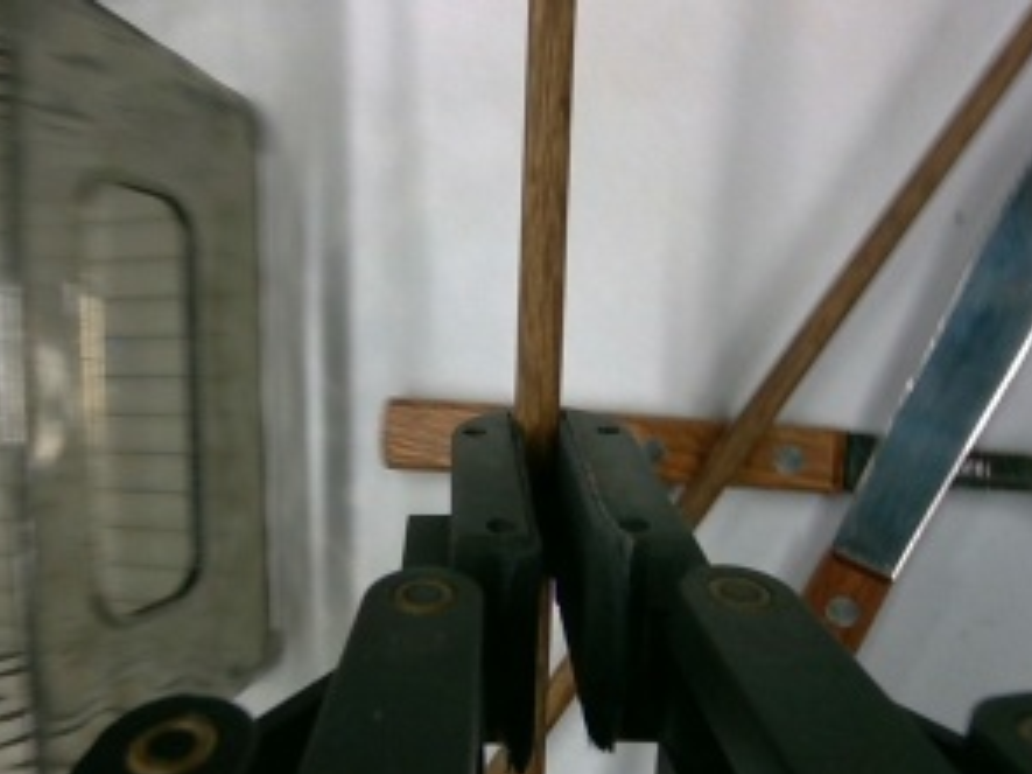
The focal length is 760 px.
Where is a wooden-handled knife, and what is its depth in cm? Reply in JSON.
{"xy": [1019, 271], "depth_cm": 13.9}
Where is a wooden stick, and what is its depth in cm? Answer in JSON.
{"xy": [547, 327], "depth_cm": 9.7}
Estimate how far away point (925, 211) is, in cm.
14.9
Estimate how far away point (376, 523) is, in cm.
18.8
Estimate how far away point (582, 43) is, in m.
0.17
